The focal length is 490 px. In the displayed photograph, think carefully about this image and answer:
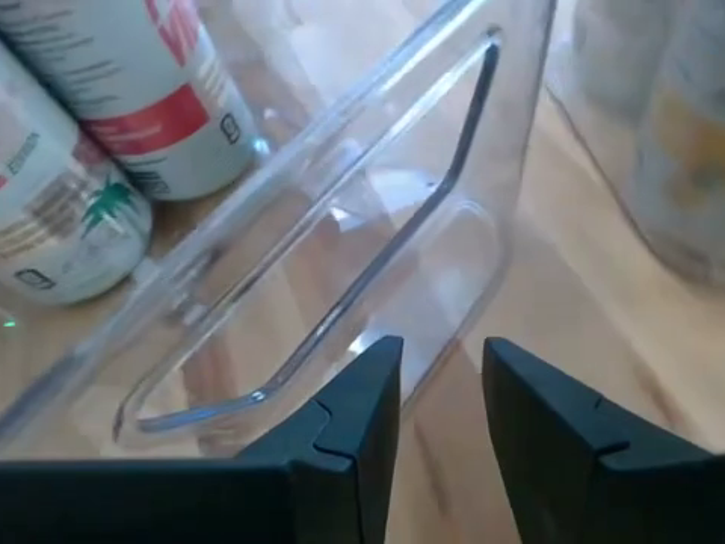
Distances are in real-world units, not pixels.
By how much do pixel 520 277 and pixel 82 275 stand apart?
16.6 cm

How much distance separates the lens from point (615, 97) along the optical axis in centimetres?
19.3

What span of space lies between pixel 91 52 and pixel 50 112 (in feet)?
0.088

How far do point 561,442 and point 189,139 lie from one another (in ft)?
0.593

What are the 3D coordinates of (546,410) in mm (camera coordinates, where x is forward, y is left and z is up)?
(69, -27, -20)

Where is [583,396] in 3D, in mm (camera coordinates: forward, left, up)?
(72, -34, -19)

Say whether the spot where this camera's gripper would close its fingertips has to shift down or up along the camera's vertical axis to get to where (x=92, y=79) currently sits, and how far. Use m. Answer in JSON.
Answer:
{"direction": "up", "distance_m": 0.082}

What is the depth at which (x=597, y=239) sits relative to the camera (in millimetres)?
163

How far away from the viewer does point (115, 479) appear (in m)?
0.036

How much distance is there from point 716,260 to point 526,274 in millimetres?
59

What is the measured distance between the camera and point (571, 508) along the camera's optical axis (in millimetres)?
61

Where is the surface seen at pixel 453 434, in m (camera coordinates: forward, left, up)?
(0.142, -0.027, -0.048)

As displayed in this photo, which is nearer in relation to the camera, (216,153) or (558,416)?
(558,416)

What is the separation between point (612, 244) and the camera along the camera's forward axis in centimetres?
16.1

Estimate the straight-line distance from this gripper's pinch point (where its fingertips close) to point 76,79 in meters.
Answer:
0.152

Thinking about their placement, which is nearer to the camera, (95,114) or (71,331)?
(95,114)

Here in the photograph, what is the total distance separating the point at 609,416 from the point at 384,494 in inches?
1.54

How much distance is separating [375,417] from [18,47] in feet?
0.553

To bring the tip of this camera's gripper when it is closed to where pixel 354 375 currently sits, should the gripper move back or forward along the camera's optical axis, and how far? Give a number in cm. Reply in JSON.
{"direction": "back", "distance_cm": 2.4}

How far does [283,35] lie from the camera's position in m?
0.287

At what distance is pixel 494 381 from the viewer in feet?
0.299

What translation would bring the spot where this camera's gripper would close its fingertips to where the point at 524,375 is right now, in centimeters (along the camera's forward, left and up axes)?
(-2.7, -0.8, 0.1)

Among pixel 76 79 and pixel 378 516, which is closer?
pixel 378 516

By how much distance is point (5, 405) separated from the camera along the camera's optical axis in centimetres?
19.0

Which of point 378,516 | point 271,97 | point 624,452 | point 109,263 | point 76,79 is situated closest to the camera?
point 624,452

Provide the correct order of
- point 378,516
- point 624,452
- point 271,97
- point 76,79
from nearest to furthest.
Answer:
point 624,452, point 378,516, point 76,79, point 271,97

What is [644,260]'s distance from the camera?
15.5 centimetres
